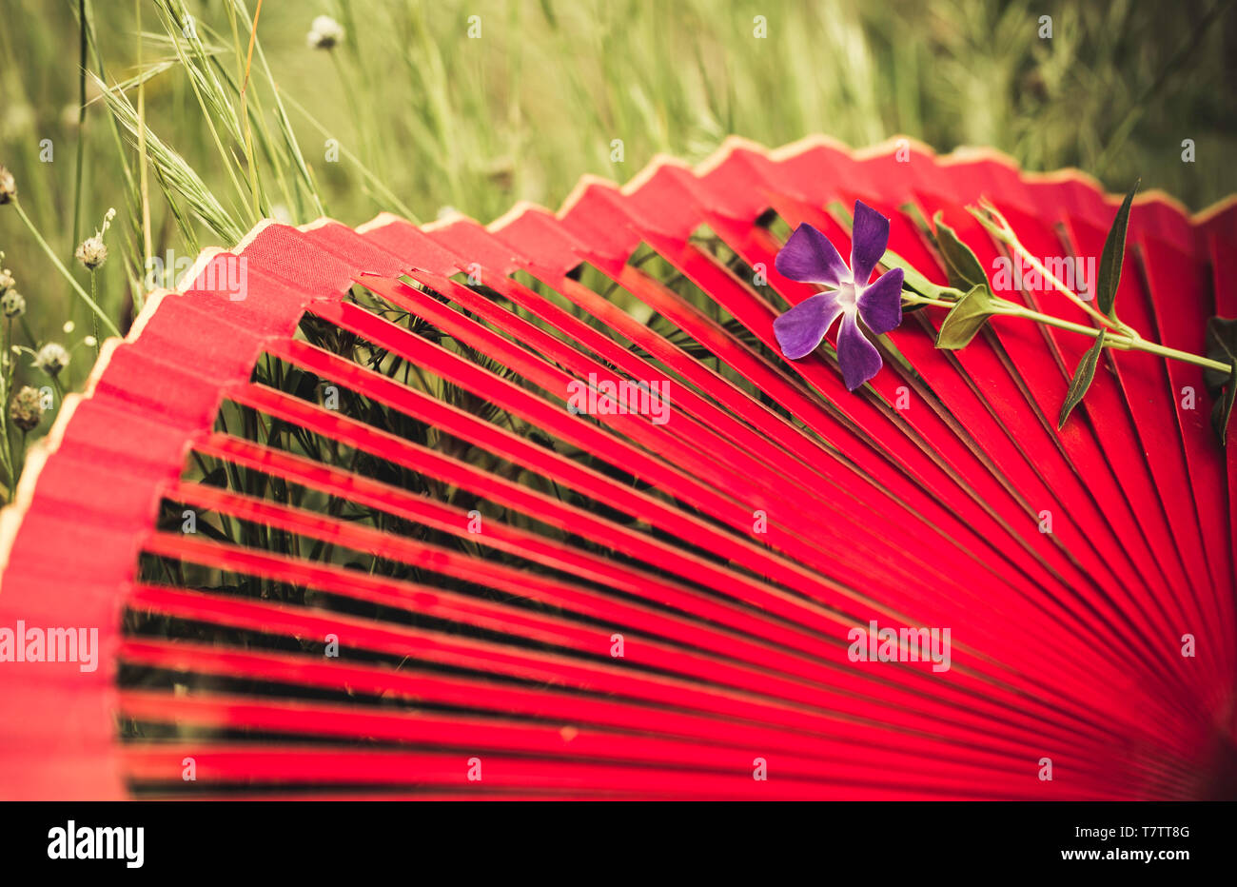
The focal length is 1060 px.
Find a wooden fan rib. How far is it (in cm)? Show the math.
Location: (582, 676)
Opposite edges: (130, 601), (1102, 742)
Span in the image = √((1102 - 130)² + (742 - 601)²) = 982 px
True span ≈ 16.5 cm
Distance = focal length × true span / span in the image = 1060 × 16.5 / 982 = 17.8 cm
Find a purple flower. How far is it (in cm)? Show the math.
Location: (842, 295)
Opposite edges: (848, 386), (857, 201)
Span in the image = √((857 - 848)² + (386 - 201)²) = 185 px
True span ≈ 3.7 cm
Distance = focal length × true span / span in the image = 1060 × 3.7 / 185 = 21.2 cm
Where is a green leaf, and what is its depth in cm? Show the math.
Location: (1113, 258)
Opposite edges: (1101, 310), (1134, 182)
Span in the image = √((1134 - 1101)² + (310 - 182)²) = 132 px
True span ≈ 2.6 cm
Distance = focal length × true span / span in the image = 1060 × 2.6 / 132 = 20.9 cm
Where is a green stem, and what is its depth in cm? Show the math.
Location: (65, 270)
Opposite edges: (12, 199), (115, 334)
Span in the image = √((115 - 12)² + (334 - 199)²) = 170 px
True span ≈ 3.6 cm
Distance = focal length × true span / span in the image = 1060 × 3.6 / 170 = 22.4 cm
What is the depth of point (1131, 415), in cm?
21.8
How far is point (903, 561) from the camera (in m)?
0.196
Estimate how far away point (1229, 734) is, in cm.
18.8
